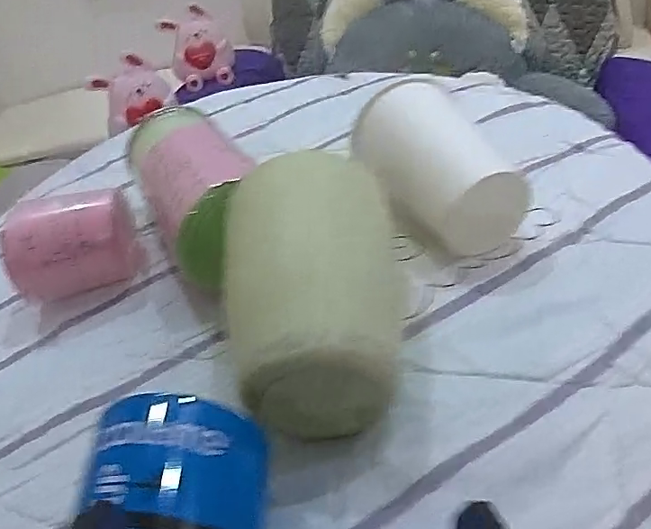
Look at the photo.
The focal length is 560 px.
Where in the image do you see a white cup, and how far from the camera (in mm)? Return JSON. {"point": [438, 179], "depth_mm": 265}
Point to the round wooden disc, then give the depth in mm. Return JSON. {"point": null, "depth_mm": null}
Of the pink cup at (69, 247) and point (576, 376), which sits deeper in the scene? Return JSON. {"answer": "pink cup at (69, 247)"}
